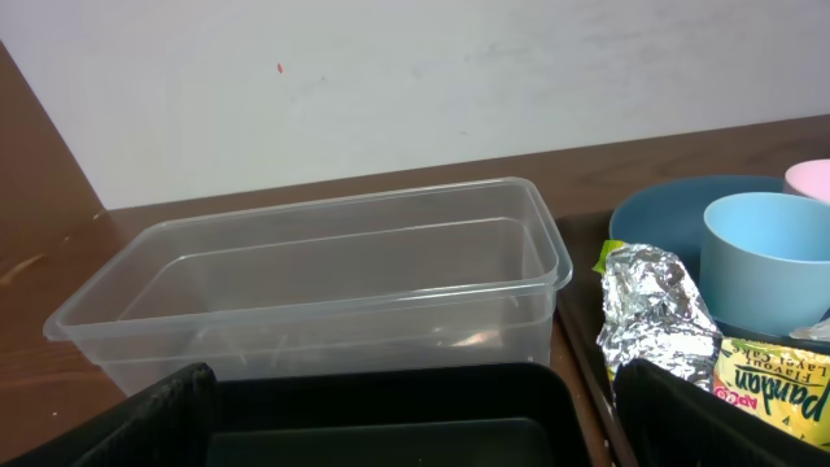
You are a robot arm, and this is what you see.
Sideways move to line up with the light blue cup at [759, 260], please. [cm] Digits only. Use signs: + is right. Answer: +18
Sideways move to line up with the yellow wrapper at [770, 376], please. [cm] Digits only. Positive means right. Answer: +19
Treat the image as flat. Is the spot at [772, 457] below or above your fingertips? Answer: below
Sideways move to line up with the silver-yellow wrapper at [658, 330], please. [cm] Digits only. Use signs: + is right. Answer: +14
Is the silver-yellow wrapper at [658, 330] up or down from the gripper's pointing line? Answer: down
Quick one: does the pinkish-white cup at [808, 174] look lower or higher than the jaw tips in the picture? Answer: higher
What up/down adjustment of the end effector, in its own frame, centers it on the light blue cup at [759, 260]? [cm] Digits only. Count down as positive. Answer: +4
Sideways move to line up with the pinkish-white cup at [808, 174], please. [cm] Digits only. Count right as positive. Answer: +26
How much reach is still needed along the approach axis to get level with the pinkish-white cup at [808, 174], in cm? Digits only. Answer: 20
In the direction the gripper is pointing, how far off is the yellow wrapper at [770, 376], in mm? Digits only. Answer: 96
